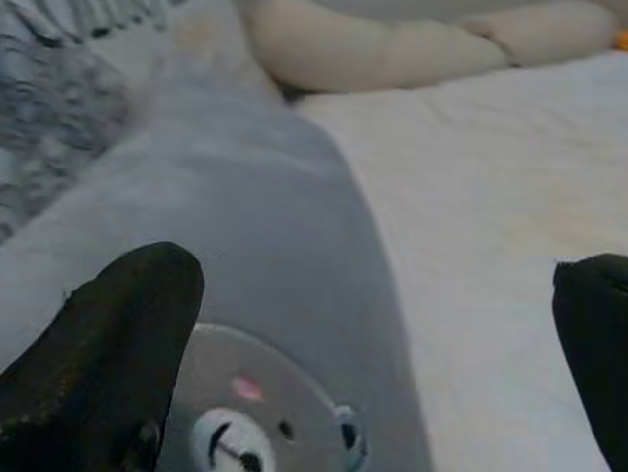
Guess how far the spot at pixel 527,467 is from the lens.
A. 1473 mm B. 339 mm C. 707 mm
B. 339 mm
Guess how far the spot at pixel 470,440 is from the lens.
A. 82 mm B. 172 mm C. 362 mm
C. 362 mm
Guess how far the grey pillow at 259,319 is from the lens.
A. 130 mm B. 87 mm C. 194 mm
C. 194 mm
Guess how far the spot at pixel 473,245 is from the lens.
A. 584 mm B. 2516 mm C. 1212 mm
A. 584 mm
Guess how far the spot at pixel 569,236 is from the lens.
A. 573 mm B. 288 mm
A. 573 mm
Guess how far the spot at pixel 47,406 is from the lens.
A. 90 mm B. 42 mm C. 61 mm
C. 61 mm
